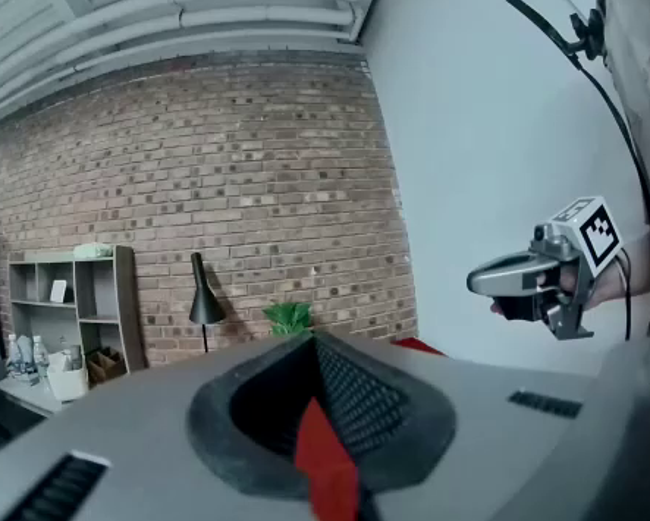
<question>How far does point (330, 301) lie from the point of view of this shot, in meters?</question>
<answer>~1.081m</answer>
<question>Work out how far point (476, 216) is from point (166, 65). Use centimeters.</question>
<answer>~191.1cm</answer>
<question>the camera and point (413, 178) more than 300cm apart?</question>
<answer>No</answer>
